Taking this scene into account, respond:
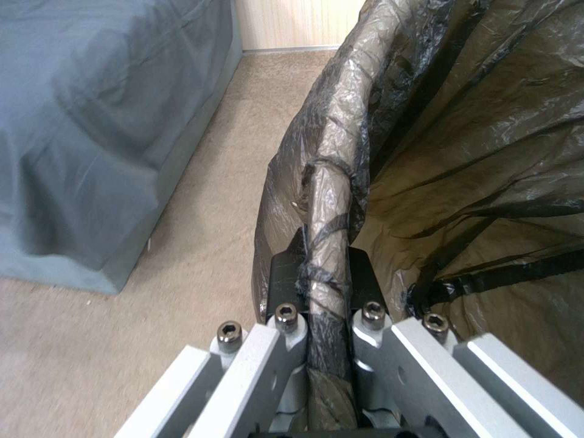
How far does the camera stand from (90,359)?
51.9 centimetres

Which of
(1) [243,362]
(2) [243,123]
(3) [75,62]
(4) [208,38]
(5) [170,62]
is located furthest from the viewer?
(2) [243,123]

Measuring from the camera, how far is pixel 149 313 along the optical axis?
555mm

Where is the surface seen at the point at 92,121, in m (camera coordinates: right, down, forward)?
(-0.292, -0.110, 0.433)

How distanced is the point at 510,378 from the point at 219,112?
913 mm

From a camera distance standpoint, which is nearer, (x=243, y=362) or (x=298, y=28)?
(x=243, y=362)

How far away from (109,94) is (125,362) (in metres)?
0.335

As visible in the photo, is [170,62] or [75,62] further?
[170,62]

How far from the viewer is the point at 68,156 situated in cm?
39.4

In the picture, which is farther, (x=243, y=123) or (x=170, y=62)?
(x=243, y=123)

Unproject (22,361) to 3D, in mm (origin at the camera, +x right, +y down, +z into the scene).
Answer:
(-486, 190, 533)

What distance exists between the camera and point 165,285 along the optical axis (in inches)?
23.06

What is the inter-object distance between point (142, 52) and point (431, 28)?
1.754ft

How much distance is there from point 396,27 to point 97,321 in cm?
63.0

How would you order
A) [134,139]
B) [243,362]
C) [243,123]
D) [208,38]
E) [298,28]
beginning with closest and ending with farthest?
1. [243,362]
2. [134,139]
3. [208,38]
4. [243,123]
5. [298,28]

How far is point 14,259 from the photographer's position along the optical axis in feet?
1.868

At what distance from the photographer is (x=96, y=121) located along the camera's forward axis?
1.437ft

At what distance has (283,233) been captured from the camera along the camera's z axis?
6.68 inches

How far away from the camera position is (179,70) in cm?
62.2

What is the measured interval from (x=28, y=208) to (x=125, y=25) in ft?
0.907

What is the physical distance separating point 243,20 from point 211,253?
0.704 metres

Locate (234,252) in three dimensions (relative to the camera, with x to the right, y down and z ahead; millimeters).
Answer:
(-116, 47, 609)

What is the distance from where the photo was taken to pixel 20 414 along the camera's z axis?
1.583 feet
